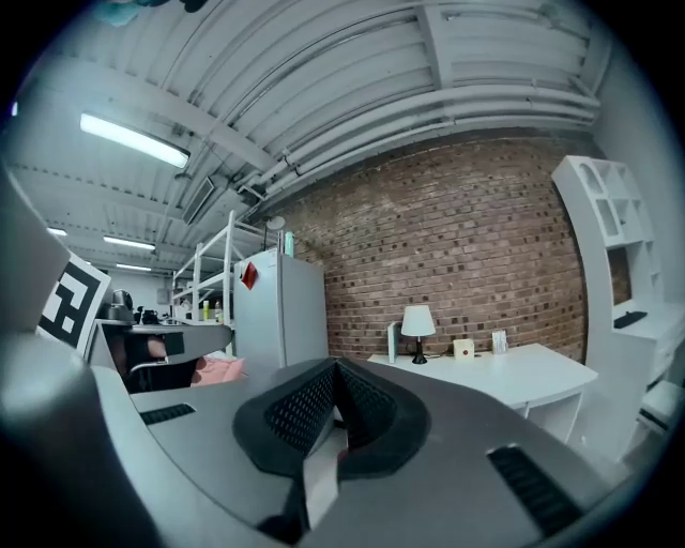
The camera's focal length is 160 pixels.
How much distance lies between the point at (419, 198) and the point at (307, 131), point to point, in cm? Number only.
127.4
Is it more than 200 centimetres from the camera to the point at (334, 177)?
Nope
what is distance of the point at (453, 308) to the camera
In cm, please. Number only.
92.9
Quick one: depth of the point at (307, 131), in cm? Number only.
127.3
